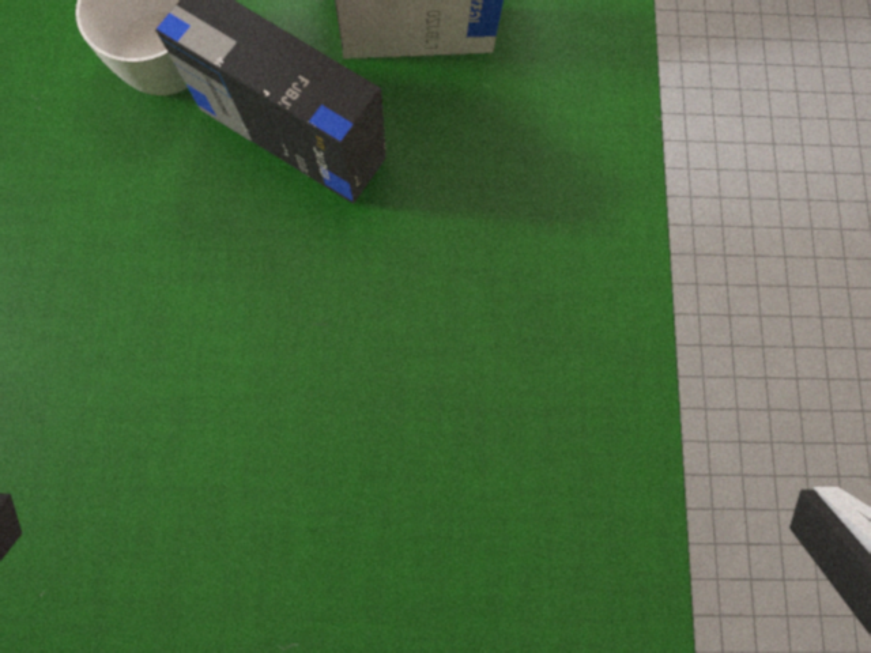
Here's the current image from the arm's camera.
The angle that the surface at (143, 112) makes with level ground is 0°.
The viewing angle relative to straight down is 12°.
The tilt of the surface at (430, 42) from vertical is 0°.
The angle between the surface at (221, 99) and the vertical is 0°.
